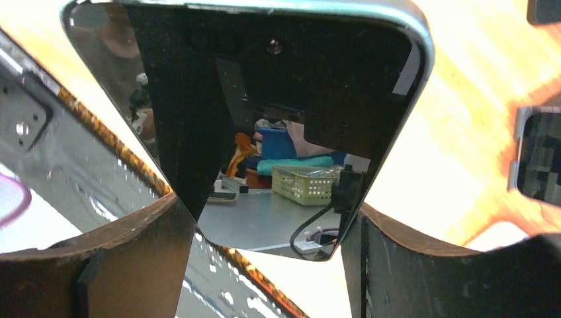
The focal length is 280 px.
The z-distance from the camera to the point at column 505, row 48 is 0.215 m.
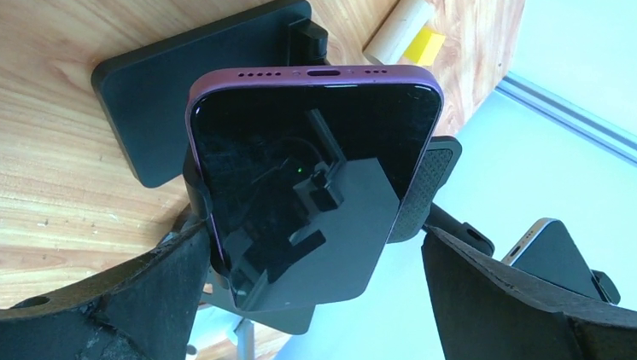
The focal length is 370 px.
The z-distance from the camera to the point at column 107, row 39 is 0.143 m.
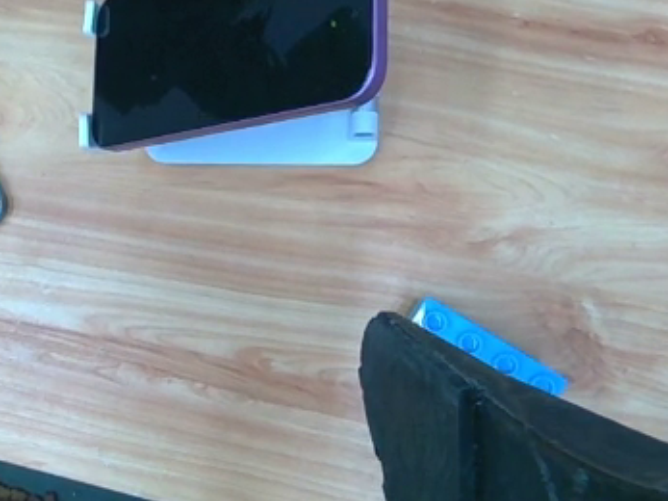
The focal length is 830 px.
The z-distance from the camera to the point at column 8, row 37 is 0.400 m.
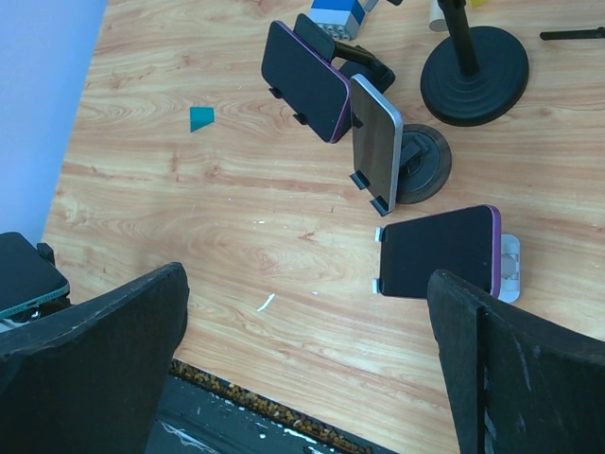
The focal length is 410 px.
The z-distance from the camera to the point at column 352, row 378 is 0.448 m.
